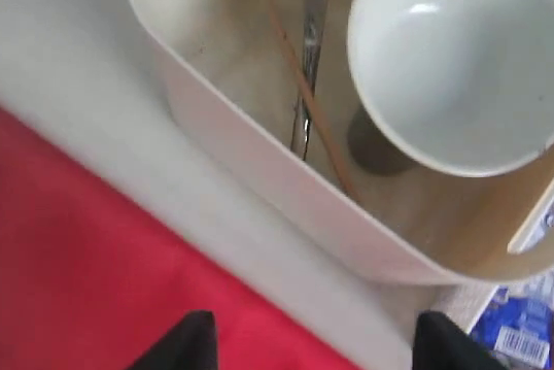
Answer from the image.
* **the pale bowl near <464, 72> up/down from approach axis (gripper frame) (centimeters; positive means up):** 4.4
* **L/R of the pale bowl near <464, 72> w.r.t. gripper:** right
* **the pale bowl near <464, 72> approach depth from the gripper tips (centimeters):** 19.3
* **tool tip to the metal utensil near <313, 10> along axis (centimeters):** 22.2
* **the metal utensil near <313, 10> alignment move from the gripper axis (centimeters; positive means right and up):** (0.1, 7.6)
